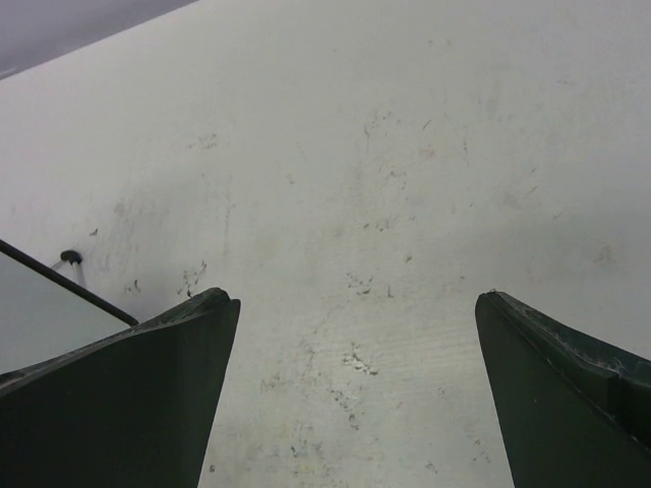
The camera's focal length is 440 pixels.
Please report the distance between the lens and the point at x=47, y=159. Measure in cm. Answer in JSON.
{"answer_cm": 57}
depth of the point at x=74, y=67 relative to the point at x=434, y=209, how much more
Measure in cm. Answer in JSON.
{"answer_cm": 28}
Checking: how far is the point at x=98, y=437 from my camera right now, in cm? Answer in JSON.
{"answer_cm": 7}
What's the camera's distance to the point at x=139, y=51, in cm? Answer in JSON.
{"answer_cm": 56}
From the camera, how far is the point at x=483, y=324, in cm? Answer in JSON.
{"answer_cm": 14}
